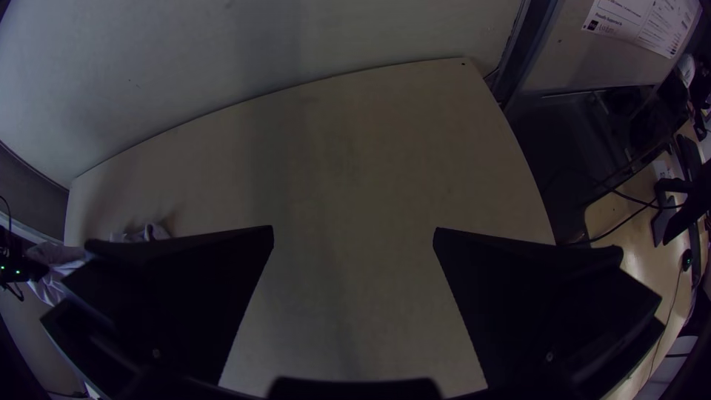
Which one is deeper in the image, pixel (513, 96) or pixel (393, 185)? Pixel (513, 96).
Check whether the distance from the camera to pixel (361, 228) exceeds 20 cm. Yes.
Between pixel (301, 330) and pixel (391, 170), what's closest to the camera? Pixel (301, 330).
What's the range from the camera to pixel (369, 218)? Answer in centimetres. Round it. 32 cm.
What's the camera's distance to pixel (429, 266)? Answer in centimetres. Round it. 29 cm.
